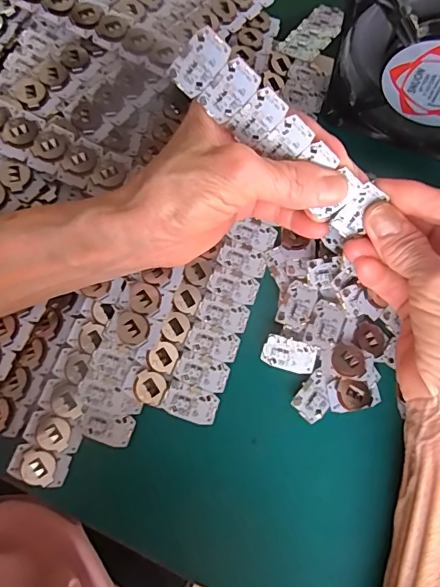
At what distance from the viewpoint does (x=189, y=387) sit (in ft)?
0.855

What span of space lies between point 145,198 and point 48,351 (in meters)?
0.116

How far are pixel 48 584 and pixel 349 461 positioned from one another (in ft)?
0.834

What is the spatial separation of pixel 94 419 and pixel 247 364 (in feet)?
0.302

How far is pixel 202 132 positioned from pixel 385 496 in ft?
0.691

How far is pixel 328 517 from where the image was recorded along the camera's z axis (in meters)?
0.243

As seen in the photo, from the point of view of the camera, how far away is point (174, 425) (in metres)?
0.259

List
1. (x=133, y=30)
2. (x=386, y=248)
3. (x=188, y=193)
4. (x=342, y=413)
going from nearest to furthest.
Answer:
(x=188, y=193) < (x=386, y=248) < (x=342, y=413) < (x=133, y=30)

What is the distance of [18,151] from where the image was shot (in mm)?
260

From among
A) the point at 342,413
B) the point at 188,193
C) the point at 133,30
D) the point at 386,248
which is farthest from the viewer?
the point at 133,30

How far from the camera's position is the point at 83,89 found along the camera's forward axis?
0.928 feet

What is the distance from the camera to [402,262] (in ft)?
0.718

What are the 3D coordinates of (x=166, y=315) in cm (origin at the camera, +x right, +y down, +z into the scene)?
(-3.1, 1.2, 26.5)

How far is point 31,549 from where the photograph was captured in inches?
14.38

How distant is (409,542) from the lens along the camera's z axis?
0.206 m

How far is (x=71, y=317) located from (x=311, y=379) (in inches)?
5.71

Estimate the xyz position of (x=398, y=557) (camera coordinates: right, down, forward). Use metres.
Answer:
(0.083, 0.123, 0.213)

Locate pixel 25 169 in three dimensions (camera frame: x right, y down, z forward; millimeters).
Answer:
(-113, -72, 264)

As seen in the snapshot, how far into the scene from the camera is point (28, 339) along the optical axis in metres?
0.269

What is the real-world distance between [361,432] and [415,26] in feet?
0.711

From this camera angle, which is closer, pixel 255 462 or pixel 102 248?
pixel 102 248

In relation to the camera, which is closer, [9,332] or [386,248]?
[386,248]

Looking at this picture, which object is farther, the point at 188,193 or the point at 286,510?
the point at 286,510
